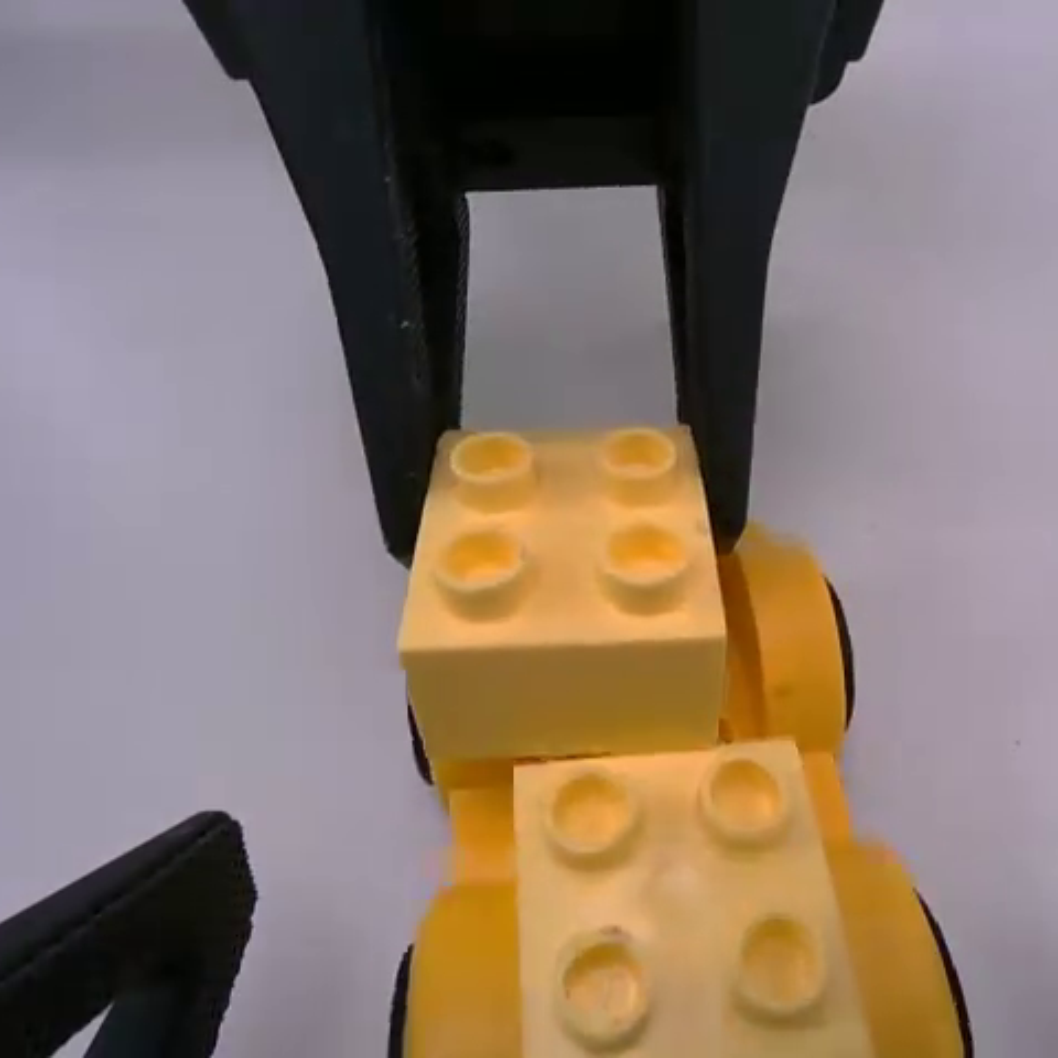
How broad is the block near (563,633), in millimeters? ~32 mm
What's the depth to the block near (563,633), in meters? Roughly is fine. ~0.09 m
